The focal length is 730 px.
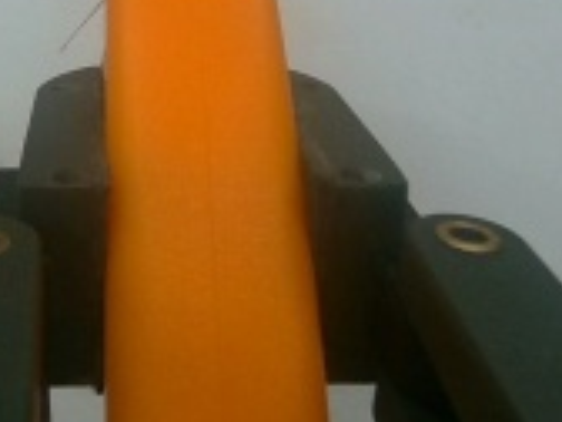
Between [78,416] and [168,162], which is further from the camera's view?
[78,416]

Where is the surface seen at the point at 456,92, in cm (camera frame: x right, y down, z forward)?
(5.7, -4.0, 25.7)

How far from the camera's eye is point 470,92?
258mm

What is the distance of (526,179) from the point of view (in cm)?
24.0

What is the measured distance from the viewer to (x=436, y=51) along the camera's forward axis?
0.268m

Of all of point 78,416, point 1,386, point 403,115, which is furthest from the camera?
point 403,115

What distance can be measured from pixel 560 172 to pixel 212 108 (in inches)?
7.66

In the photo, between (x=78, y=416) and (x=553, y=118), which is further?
(x=553, y=118)

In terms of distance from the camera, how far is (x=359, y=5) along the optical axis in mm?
279

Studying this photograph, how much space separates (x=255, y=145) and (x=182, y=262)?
13mm

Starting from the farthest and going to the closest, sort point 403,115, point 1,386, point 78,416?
point 403,115 > point 78,416 > point 1,386

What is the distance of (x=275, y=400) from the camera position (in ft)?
0.233

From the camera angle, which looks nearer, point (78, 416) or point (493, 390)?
point (493, 390)

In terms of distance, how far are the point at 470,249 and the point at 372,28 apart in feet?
0.689

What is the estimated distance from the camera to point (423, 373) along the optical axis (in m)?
0.074

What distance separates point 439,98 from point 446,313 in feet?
0.647

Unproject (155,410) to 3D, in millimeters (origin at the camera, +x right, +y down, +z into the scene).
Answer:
(-12, 18, 69)

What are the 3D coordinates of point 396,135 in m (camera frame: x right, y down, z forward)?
(0.036, -0.025, 0.245)

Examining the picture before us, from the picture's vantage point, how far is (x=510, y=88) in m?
0.260

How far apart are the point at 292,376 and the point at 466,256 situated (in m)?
0.020

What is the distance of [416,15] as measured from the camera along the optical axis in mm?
277

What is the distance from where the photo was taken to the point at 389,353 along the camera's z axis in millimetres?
82
